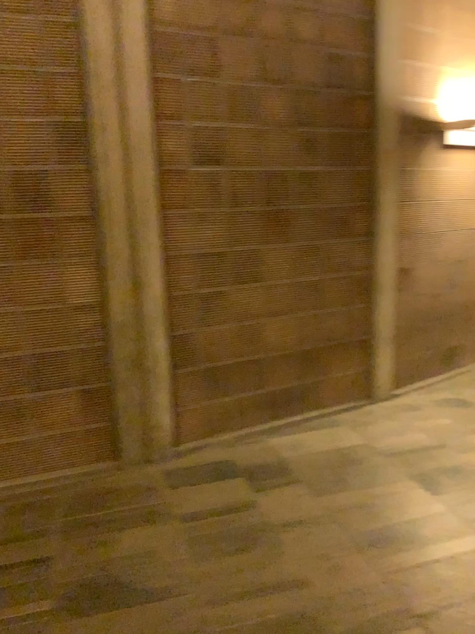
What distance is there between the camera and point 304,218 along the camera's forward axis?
11.9ft

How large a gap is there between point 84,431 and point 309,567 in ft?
5.16

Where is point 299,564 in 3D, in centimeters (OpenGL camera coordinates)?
(27, -110, -234)

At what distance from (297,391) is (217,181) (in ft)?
5.23

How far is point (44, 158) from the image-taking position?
113 inches

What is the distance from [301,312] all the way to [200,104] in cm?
153

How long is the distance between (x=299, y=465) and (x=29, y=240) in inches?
80.8

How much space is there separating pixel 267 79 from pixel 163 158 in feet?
2.87

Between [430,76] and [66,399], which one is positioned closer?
[66,399]

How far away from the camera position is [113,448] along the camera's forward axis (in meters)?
3.27

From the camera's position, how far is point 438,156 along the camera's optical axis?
423 centimetres

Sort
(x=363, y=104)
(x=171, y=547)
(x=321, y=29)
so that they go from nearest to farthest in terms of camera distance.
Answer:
(x=171, y=547) < (x=321, y=29) < (x=363, y=104)

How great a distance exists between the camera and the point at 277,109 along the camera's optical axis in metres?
3.41

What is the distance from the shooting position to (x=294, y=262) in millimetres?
3656

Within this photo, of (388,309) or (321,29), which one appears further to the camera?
(388,309)

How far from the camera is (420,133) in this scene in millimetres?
4078

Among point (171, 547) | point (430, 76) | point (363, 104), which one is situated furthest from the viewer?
point (430, 76)

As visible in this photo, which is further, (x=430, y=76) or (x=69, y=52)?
(x=430, y=76)

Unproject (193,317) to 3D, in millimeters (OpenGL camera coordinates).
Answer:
(-290, -12, -3367)

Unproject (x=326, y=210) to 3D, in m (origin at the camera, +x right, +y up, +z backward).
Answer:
(0.62, 0.74, -3.72)

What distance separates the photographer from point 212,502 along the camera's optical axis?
287 cm

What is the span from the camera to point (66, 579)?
2.31 metres

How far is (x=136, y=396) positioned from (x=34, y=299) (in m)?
0.83
